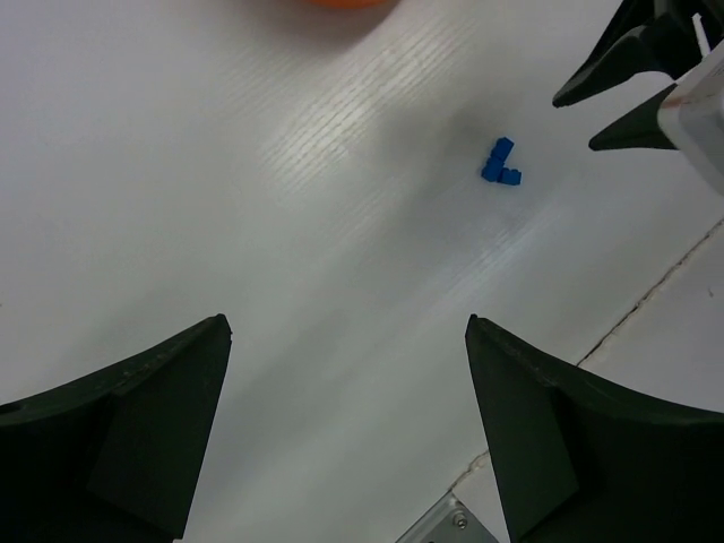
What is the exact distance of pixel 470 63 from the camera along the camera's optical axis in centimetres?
32.2

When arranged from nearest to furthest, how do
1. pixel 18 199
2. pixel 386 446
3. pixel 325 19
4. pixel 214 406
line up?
pixel 214 406, pixel 18 199, pixel 325 19, pixel 386 446

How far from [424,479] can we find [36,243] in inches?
12.55

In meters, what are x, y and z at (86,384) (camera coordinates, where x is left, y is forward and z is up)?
(0.057, 0.090, -0.023)

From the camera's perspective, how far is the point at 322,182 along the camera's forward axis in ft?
1.007

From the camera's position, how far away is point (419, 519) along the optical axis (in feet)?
1.158

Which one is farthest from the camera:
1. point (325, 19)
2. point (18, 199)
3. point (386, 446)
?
point (386, 446)

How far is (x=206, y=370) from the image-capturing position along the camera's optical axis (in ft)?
0.422

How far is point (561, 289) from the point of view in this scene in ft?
1.186

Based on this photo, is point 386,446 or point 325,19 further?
point 386,446

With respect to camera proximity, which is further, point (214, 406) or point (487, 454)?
point (487, 454)

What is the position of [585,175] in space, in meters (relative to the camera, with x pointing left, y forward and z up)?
(-0.177, 0.356, 0.078)

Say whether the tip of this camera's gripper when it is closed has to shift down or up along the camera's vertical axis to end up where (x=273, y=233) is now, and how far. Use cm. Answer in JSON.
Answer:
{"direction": "up", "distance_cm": 4.5}

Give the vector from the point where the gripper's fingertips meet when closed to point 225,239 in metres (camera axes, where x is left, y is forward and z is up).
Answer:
(0.087, 0.147, 0.040)

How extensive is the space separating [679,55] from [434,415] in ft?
0.895

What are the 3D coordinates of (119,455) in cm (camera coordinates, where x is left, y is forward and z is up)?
(4.7, 8.4, -3.5)

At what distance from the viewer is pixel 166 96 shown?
27.8cm

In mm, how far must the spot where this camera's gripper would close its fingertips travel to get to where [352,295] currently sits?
171

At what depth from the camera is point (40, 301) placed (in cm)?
27.4

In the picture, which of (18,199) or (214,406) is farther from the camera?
(18,199)

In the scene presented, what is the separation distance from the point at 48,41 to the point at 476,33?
0.913 ft

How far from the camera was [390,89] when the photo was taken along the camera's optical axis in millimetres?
311

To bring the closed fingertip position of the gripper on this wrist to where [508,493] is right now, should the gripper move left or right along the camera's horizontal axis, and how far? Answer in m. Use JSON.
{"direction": "right", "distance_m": 0.042}

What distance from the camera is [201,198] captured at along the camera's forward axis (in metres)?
0.289

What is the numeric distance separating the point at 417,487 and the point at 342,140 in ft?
0.889

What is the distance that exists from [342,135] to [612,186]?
0.228m

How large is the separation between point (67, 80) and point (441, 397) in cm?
33.1
